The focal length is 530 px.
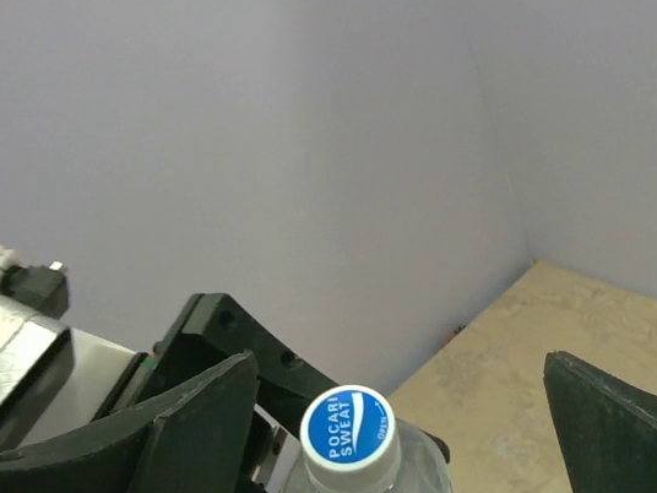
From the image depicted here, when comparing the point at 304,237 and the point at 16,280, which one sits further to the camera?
the point at 304,237

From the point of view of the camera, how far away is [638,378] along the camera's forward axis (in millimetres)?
687

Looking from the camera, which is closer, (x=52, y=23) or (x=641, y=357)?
(x=52, y=23)

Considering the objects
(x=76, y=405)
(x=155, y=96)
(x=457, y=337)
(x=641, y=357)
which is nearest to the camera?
(x=76, y=405)

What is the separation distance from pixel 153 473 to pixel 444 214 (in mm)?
830

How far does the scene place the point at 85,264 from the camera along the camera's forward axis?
2.217 ft

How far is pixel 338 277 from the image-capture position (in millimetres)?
828

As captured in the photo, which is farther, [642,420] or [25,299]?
[25,299]

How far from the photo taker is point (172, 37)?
2.137 ft

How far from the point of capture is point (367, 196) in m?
0.814

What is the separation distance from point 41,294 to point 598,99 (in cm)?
70.3

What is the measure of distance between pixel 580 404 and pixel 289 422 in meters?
0.154

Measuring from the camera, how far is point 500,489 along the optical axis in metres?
0.660

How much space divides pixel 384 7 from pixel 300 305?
1.475 ft

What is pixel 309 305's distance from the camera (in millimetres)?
817

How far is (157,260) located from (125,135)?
157 millimetres

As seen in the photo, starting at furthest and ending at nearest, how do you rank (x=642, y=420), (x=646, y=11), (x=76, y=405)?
(x=646, y=11) → (x=76, y=405) → (x=642, y=420)

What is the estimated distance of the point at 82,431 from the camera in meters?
0.092

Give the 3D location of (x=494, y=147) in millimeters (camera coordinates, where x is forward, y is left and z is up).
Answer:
(894, -289, 172)

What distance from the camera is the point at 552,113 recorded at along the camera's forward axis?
0.753 metres

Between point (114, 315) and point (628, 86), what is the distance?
27.82 inches

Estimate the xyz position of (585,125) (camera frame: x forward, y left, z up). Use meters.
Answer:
(0.714, -0.367, 0.173)

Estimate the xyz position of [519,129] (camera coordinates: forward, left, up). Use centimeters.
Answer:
(83.3, -31.1, 19.2)
